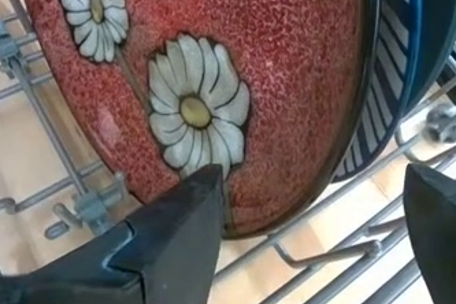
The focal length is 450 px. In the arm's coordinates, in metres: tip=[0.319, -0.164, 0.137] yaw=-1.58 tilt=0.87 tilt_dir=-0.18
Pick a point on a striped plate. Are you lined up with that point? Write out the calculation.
Striped plate: pixel (388, 69)
Going straight down, the gripper lands at: (294, 224)
Offset right in the picture ≈ 0.013 m
Offset up in the picture ≈ 0.025 m
Picture right, in the arm's axes = (cos(yaw), sin(yaw)) = (cos(-1.58), sin(-1.58)) = (-0.009, -1.000)
Picture up, in the arm's axes = (-sin(yaw), cos(yaw)) = (1.000, -0.009)
Move = offset right · picture right + offset up · picture up = 0.013 · (-0.009, -1.000) + 0.025 · (1.000, -0.009) = (0.025, -0.013) m
Goal = tip + move = (0.319, -0.164) + (0.025, -0.013) = (0.344, -0.177) m
Distance to move = √(0.025² + (-0.013)²) = 0.028 m
Lined up (within 0.02 m)? 0.028 ≥ 0.02, so no
